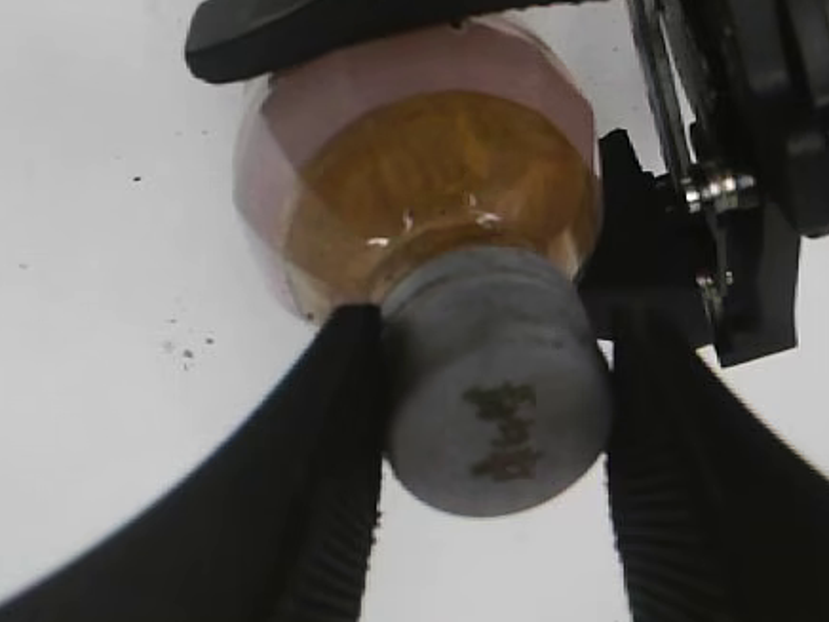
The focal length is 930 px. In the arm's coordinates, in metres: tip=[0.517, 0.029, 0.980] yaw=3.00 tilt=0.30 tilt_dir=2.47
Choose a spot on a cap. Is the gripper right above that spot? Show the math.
Cap: pixel (497, 411)
Where the gripper would land: (501, 381)
Error right in the image ≈ -0.003 m
Error up in the image ≈ 0.007 m, ignoring height (the point only appears below the landing spot because of the viewpoint)
Image right, in the arm's axes = (cos(yaw), sin(yaw)) = (cos(3.00), sin(3.00)) = (-0.990, 0.141)
Image up, in the arm's axes = (-sin(yaw), cos(yaw)) = (-0.141, -0.990)
Move = error right × image right + error up × image up = -0.003 × (-0.990, 0.141) + 0.007 × (-0.141, -0.990) = (0.002, -0.007) m
Target = tip + move = (0.517, 0.029) + (0.002, -0.007) = (0.519, 0.022) m
Distance to move = √(0.002² + (-0.007)²) = 0.007 m
Lined up (within 0.02 m)? 0.007 < 0.02, so yes
